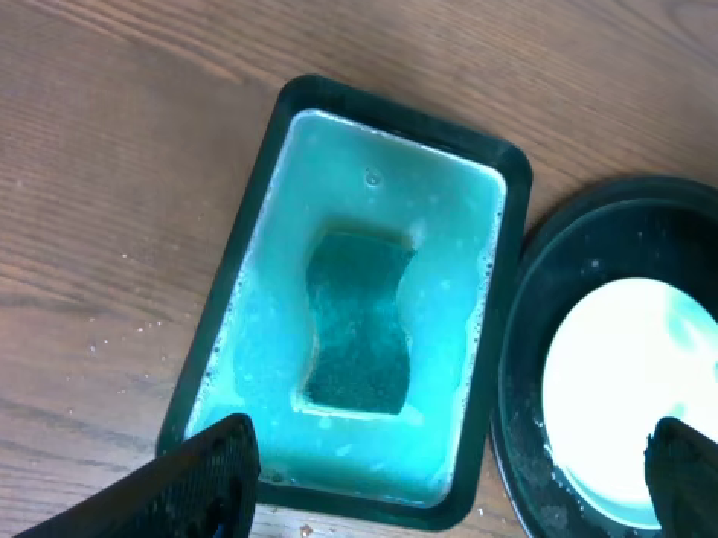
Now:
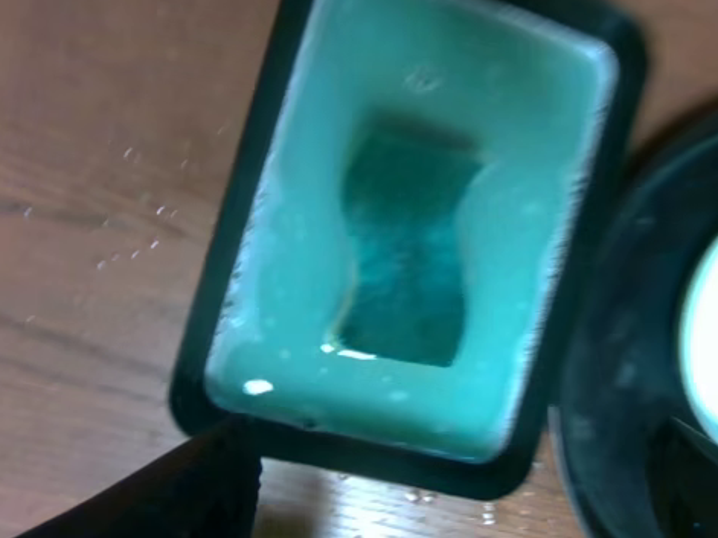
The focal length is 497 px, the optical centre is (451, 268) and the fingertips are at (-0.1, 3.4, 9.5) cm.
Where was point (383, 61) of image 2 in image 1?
[336, 179]
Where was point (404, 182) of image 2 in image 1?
[355, 266]
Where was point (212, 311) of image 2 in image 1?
[195, 380]
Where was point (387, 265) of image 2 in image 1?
[343, 331]
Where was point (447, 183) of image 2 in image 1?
[389, 266]
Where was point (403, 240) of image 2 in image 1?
[355, 310]
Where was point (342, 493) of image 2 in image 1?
out of view
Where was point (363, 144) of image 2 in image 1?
[321, 239]
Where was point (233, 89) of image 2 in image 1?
[217, 203]
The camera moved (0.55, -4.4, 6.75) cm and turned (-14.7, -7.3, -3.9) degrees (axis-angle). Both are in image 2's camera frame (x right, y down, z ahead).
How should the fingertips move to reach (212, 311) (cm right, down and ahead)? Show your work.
Same point in image 1: (195, 380)
Lens distortion: small
With the camera's turn undone = (195, 380) rotated by (14.7, 7.3, 3.9) degrees = (272, 234)
Shift in y = 234 - 311 = -77 px
Pixels from centre = 234 - 268 = -34 px
Depth = (focal length * move down - pixels from centre * move ahead) / shift = (497 * (-4.4) - (-34) * 6.75) / (-77) = (-2186.8 - (-229.5)) / (-77) = -1957.3 / (-77) = 25.4 cm
Right of the camera = (x - centre x) * depth / focal length = (212 - 451) * 25.4 / 497 = -12.2 cm
Down from the camera = (y - centre y) * depth / focal length = (311 - 268) * 25.4 / 497 = 2.2 cm
Offset = (right, down, depth) - fingertips = (-12.2, 2.2, 25.4) - (-0.1, 3.4, 9.5) = (-12.1, -1.2, 15.9) cm
Between the fingers? no
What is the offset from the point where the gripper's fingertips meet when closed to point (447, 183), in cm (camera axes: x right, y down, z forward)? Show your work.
Same point in image 1: (389, 266)
Lens distortion: small
With the camera's turn undone = (389, 266) rotated by (14.7, 7.3, 3.9) degrees = (457, 134)
Shift in y = 134 - 183 = -49 px
Pixels from centre = 134 - 268 = -134 px
Depth = (focal length * move down - pixels from centre * move ahead) / shift = (497 * (-4.4) - (-134) * 6.75) / (-49) = (-2186.8 - (-904.5)) / (-49) = -1282.3 / (-49) = 26.2 cm
Right of the camera = (x - centre x) * depth / focal length = (447 - 451) * 26.2 / 497 = -0.2 cm
Down from the camera = (y - centre y) * depth / focal length = (183 - 268) * 26.2 / 497 = -4.5 cm
Offset = (right, down, depth) - fingertips = (-0.2, -4.5, 26.2) - (-0.1, 3.4, 9.5) = (-0.1, -7.9, 16.7) cm
Between the fingers? no
